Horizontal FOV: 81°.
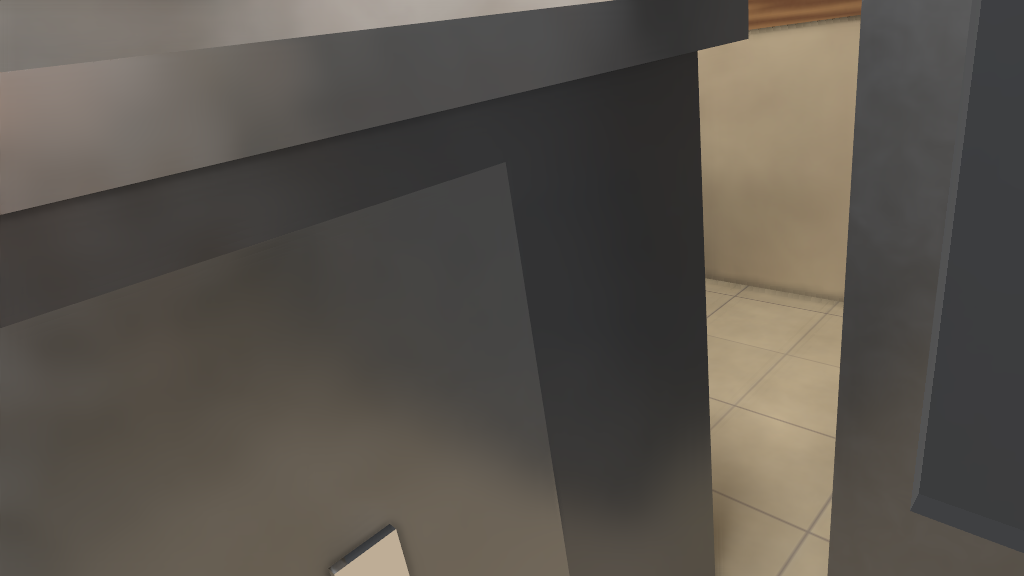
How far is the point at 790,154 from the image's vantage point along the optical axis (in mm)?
1881

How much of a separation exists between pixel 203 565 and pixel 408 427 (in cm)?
17.7

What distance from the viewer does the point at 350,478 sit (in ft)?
1.603

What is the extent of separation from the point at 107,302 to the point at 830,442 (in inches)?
55.38

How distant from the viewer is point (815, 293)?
198.7 centimetres

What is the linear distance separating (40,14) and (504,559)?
1052 mm

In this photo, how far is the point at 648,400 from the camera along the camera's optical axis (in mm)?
794

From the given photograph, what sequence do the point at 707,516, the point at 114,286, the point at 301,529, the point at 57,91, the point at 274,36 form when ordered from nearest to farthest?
the point at 57,91 < the point at 114,286 < the point at 301,529 < the point at 707,516 < the point at 274,36

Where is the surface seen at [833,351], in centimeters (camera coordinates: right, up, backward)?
(89.4, -17.7, -167.6)

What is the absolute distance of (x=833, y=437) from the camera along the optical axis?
4.437 ft

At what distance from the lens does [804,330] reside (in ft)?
5.921

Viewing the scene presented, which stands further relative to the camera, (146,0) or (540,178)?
(146,0)

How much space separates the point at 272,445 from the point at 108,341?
0.133m

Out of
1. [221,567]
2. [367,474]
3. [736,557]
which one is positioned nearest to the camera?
[221,567]

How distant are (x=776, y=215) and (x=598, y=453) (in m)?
1.532

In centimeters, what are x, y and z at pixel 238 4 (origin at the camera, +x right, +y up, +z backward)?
(-50.8, 52.7, -112.0)

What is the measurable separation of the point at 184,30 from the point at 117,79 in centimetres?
92.3

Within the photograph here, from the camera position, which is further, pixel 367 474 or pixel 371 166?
pixel 367 474

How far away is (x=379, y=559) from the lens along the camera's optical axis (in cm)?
51.1

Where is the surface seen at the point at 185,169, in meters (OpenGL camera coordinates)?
(-0.179, 0.065, -0.331)

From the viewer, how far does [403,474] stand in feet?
1.727

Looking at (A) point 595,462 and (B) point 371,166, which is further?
(A) point 595,462

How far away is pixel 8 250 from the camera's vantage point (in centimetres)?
31.5
